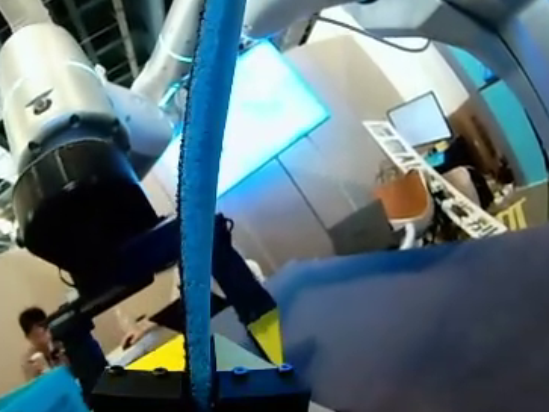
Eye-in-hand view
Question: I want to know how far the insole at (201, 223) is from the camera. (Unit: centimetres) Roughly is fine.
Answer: 7 centimetres

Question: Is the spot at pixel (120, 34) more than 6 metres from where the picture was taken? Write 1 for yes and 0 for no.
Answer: 0

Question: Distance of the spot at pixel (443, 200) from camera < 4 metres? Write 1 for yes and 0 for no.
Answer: 1

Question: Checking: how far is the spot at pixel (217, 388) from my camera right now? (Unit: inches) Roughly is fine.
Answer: 3 inches

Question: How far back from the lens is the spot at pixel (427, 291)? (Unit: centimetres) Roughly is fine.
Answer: 34 centimetres

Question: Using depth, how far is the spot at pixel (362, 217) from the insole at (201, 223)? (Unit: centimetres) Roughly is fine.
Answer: 150 centimetres

